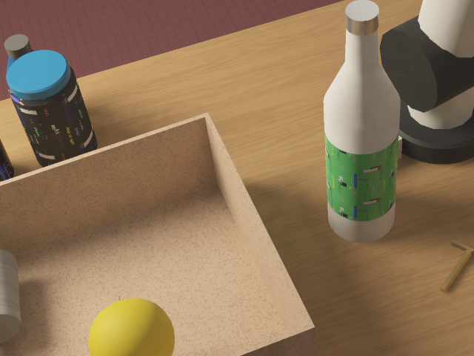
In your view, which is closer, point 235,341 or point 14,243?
point 235,341

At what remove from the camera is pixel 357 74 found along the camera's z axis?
813 mm

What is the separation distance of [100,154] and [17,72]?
0.158 meters

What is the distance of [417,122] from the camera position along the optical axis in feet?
3.415

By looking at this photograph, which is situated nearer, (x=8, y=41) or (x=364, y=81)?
(x=364, y=81)

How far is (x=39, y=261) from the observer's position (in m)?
1.006

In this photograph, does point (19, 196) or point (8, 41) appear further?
point (8, 41)

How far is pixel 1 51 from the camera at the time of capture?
224.8 centimetres

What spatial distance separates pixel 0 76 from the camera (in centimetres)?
218.3

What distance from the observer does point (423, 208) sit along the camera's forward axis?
100.0cm

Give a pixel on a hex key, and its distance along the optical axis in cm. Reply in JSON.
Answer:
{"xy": [458, 265], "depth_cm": 93.7}

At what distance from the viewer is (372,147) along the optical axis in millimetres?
858

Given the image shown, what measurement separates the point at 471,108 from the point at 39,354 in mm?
568

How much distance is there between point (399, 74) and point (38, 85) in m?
0.415

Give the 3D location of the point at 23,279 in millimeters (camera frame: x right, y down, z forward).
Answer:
(-245, 116, 991)

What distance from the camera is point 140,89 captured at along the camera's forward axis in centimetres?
118.1

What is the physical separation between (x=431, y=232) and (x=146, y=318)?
0.356 metres

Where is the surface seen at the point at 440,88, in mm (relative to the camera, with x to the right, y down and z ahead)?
(220, -97, 937)
